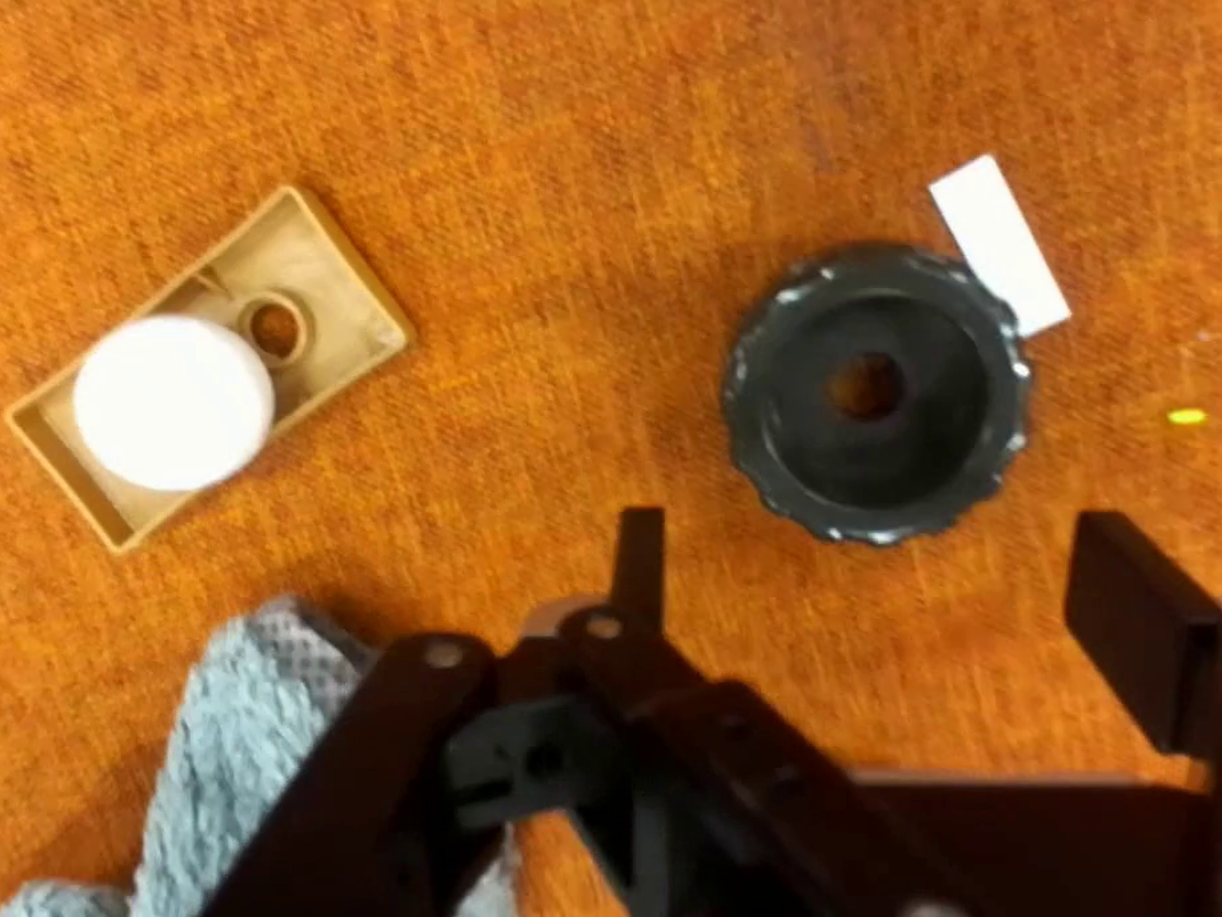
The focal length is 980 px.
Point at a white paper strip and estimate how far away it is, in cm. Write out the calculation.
Location: (998, 244)
Edge pixels: (958, 168), (1040, 332)
Apparent span = sqrt((1040 - 958)^2 + (332 - 168)^2) = 183 px
Actual span ≈ 3.9 cm
Depth = focal length * actual span / apparent span = 980 * 3.9 / 183 = 20.9 cm
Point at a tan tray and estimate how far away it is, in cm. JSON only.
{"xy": [329, 271], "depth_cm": 22.2}
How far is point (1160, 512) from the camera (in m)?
0.219
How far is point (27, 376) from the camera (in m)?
0.237
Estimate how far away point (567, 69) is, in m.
0.209
